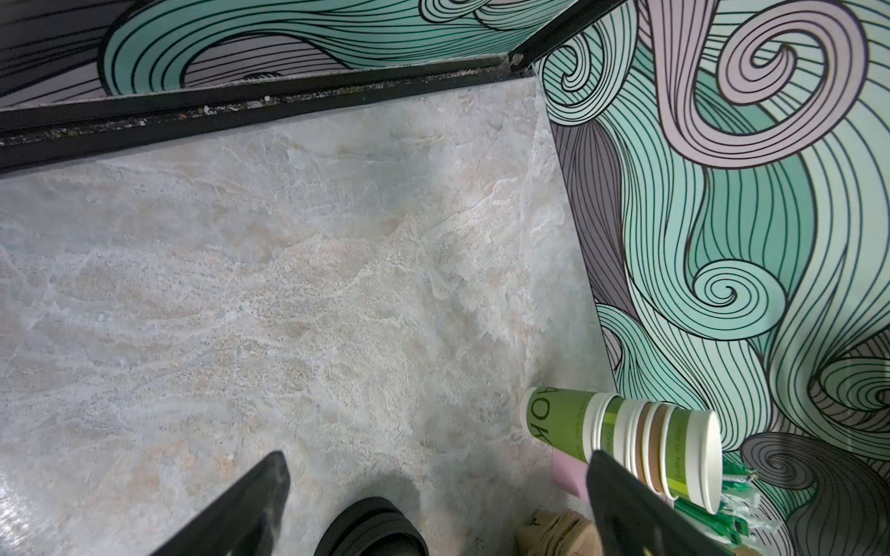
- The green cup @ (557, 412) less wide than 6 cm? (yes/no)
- No.
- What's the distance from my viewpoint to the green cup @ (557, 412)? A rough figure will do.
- 39 cm.
